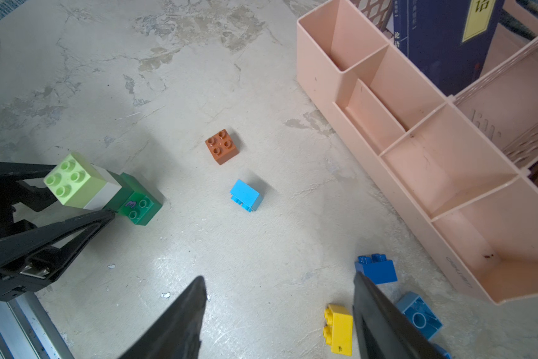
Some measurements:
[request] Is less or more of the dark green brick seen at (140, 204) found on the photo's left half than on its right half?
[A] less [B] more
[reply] [B]
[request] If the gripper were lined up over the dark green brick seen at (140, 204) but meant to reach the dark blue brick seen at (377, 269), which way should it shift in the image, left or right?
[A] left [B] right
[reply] [B]
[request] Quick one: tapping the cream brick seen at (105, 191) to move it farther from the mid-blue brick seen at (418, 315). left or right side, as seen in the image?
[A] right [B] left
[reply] [A]
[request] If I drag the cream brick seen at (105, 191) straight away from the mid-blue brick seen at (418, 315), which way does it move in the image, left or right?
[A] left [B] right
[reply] [A]
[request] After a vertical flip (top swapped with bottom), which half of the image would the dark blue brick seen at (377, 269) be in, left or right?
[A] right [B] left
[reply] [A]
